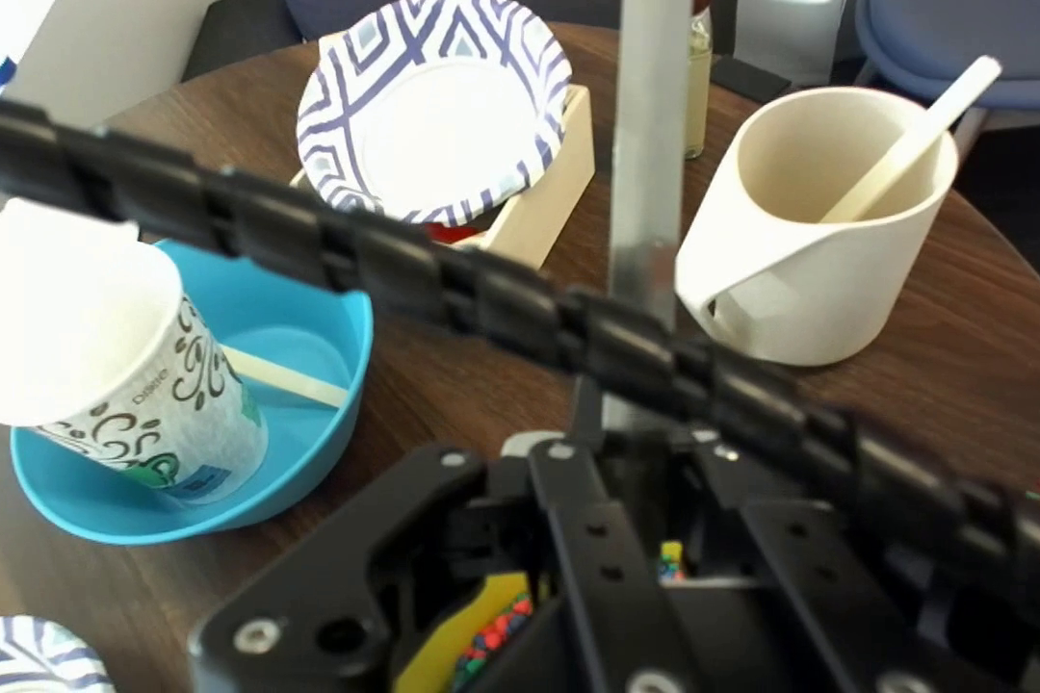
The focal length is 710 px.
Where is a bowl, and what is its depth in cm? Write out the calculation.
Location: (429, 131)
Opposite edges: (298, 113), (562, 113)
Span in the image = 562 - 298 = 264 px
True span ≈ 14.8 cm
Depth = focal length × true span / span in the image = 710 × 14.8 / 264 = 39.8 cm
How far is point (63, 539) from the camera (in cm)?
38.0
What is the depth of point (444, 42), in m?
0.41
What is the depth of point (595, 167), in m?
0.45
